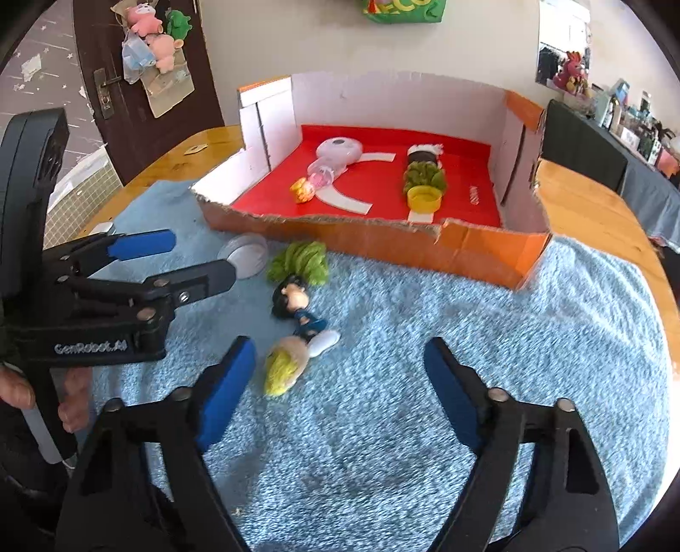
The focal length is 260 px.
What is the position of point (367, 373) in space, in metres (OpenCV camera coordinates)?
(0.016, 0.056, 0.136)

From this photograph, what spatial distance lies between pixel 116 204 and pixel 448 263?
0.53 m

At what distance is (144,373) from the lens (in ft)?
0.46

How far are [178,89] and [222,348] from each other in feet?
4.99

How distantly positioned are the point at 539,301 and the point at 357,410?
148 millimetres

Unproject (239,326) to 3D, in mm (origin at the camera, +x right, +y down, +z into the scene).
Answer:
(-65, 37, 163)

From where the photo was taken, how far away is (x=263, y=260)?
0.639 ft

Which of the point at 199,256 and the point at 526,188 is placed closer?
the point at 526,188

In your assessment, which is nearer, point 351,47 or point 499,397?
point 499,397

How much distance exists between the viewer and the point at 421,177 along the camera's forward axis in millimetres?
225

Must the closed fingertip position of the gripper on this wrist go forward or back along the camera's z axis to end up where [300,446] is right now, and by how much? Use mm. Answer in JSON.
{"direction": "back", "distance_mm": 18}

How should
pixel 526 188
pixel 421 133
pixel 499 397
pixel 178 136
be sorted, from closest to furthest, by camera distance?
pixel 499 397, pixel 526 188, pixel 421 133, pixel 178 136

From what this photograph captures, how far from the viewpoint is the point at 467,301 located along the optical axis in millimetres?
157

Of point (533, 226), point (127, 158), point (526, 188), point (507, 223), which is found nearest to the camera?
point (533, 226)

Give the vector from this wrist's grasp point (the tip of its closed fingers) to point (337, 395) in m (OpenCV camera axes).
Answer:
(-0.001, 0.030, 0.001)

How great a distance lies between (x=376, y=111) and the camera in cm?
28.6

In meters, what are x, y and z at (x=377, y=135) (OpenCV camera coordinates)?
(0.051, -0.176, 0.306)

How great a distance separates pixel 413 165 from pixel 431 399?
20.3cm

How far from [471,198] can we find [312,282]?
0.18 meters

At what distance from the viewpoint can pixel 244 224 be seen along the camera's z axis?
196mm

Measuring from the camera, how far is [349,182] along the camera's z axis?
0.26 meters

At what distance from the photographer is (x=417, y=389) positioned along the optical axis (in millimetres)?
127

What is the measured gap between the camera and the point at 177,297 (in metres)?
0.10

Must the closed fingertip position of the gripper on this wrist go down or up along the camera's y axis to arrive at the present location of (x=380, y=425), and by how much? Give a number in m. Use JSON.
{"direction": "down", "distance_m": 0.043}

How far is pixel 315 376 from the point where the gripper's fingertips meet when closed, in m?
0.03

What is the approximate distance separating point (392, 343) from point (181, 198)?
1.010 ft

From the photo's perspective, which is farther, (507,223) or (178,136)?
(178,136)
